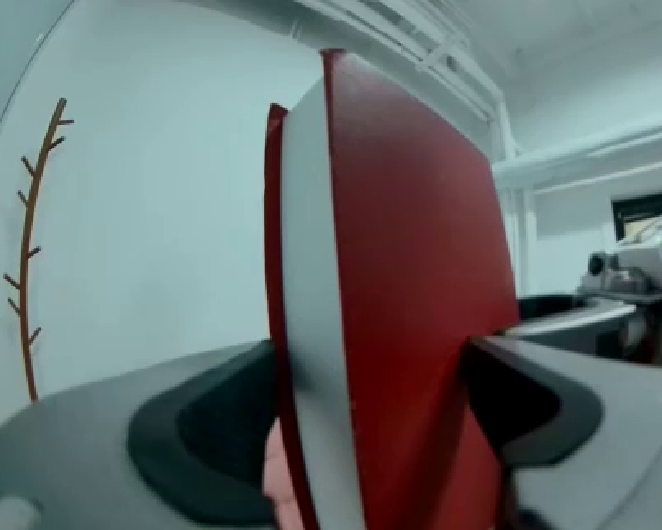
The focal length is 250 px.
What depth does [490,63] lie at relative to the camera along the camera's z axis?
150.9cm

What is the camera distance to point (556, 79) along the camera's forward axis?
1242mm

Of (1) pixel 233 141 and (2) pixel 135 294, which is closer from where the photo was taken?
(2) pixel 135 294

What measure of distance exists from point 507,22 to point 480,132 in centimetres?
111.1

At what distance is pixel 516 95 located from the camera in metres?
1.586

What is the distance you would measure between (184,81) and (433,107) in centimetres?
194.1

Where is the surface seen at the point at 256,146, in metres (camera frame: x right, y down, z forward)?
(-0.392, -0.588, 1.150)

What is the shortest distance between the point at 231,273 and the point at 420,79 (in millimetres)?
2182

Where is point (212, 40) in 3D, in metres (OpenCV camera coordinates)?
(-0.712, -1.209, 0.983)

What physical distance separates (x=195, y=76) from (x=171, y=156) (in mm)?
464

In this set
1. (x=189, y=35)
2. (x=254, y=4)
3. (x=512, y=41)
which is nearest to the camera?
(x=189, y=35)

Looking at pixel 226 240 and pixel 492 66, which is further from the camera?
pixel 492 66

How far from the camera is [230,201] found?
3.640 ft

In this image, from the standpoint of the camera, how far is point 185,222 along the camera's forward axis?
1024 millimetres

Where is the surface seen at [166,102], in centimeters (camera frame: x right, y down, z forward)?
(-82.1, -73.9, 93.0)

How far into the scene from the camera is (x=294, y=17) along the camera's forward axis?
1.183 meters

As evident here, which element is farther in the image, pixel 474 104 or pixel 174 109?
pixel 474 104

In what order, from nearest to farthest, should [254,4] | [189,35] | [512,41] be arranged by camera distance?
[189,35] < [254,4] < [512,41]

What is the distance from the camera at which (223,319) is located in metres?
1.111

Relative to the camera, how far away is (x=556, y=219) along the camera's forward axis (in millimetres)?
1561

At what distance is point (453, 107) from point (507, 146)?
0.816 meters

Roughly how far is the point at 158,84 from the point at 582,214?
2.960 m

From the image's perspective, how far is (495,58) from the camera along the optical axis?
1371mm
